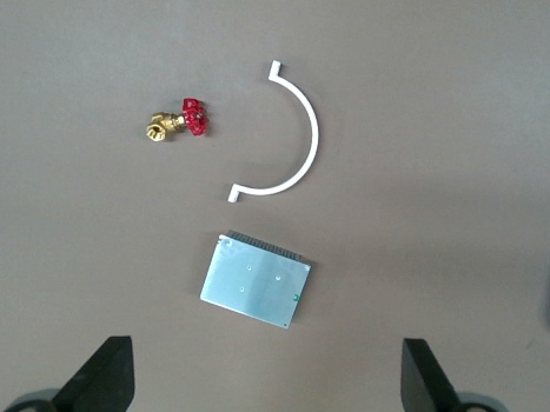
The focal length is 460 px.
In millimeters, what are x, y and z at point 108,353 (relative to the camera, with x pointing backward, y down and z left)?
(-140, 44, 50)

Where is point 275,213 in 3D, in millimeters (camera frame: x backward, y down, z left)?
(-649, 10, 0)

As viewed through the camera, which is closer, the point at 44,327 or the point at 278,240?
the point at 278,240

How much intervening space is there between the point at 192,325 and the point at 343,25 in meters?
0.479

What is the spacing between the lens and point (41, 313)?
70.7cm

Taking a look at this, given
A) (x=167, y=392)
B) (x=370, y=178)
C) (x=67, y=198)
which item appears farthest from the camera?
(x=167, y=392)

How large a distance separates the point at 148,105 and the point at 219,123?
0.332ft

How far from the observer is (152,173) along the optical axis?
653 millimetres

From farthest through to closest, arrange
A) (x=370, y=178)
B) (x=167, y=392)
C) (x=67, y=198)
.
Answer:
(x=167, y=392) > (x=67, y=198) > (x=370, y=178)

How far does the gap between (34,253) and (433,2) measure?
665 mm

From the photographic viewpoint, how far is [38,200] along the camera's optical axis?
674 millimetres

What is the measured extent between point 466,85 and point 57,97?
0.564 metres

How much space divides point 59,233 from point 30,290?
102 mm

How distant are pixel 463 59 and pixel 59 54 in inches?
21.63

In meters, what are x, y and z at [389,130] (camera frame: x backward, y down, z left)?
(-0.613, -0.104, -0.156)

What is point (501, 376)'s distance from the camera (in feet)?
2.185

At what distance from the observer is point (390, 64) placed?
59.7cm

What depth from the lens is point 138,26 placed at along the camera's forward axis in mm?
616

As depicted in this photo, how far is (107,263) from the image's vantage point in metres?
0.683

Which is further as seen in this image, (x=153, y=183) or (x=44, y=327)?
(x=44, y=327)

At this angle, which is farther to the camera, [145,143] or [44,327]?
[44,327]

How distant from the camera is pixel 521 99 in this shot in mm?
591

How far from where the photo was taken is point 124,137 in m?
0.647
